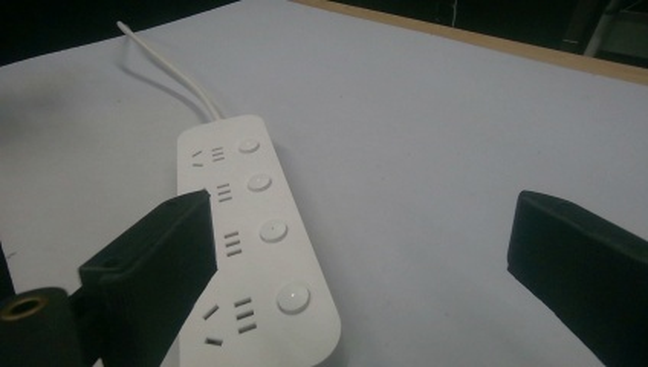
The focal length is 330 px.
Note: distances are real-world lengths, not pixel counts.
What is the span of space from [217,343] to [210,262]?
0.244ft

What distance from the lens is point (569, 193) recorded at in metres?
0.23

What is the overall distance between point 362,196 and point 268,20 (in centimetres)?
45.4

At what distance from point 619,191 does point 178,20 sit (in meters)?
0.67

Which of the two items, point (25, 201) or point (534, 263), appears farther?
point (25, 201)

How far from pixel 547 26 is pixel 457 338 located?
74.21 inches

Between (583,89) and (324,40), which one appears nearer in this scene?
(583,89)

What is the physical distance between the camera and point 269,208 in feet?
0.63

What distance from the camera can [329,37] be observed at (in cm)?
49.0

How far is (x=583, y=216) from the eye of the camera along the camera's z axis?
74 mm

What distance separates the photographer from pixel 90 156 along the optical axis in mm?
296

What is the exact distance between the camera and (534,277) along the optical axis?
83 mm

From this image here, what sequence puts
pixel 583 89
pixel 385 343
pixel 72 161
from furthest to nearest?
pixel 583 89 > pixel 72 161 > pixel 385 343

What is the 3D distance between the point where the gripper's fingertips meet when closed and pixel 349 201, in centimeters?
12.7

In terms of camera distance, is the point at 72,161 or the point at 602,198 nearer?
the point at 602,198

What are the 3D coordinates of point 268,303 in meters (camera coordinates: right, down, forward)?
(-0.025, 0.054, 0.150)

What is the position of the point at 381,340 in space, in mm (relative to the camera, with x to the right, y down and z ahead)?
(29, 79, 166)

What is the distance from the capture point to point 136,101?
1.218ft

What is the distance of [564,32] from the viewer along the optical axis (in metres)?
1.51

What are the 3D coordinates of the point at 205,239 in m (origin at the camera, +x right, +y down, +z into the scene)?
(-0.029, 0.014, 0.081)

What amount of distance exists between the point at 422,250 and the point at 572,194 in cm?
12.1

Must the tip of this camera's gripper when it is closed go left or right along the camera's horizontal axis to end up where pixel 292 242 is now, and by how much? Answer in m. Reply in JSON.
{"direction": "left", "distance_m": 0.025}

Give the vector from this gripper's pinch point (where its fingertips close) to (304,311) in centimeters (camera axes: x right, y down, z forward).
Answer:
(-1.7, 5.0, 3.3)

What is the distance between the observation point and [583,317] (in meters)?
0.07

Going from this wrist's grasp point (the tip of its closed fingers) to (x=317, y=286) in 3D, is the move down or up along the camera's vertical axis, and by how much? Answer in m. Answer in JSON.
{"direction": "down", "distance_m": 0.041}

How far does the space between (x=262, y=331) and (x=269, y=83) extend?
306mm

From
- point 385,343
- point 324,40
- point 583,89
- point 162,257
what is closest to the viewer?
point 162,257
